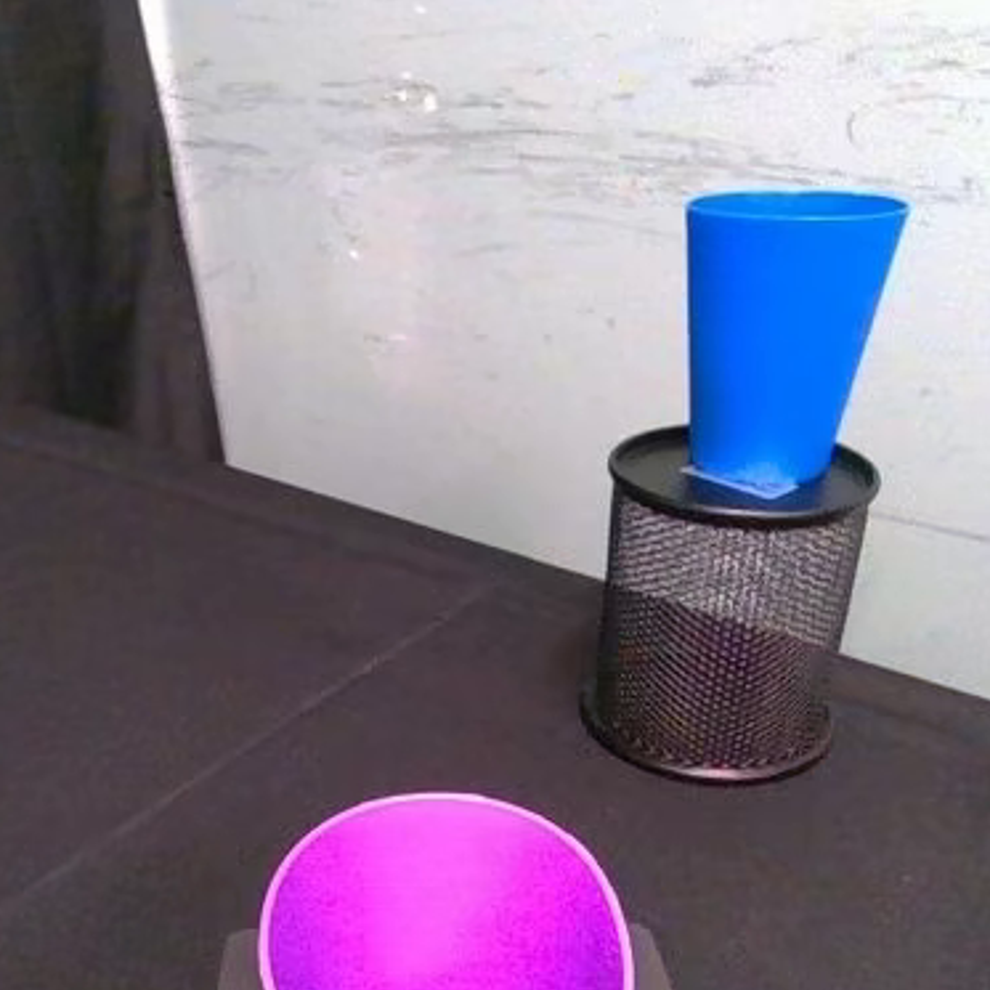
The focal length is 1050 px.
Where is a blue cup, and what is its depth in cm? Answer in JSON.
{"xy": [784, 261], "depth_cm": 29.2}
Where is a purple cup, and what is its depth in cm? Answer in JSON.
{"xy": [444, 943], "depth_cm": 16.9}
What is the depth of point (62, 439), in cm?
69.8
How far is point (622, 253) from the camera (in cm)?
70.4
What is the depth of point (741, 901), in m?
0.30
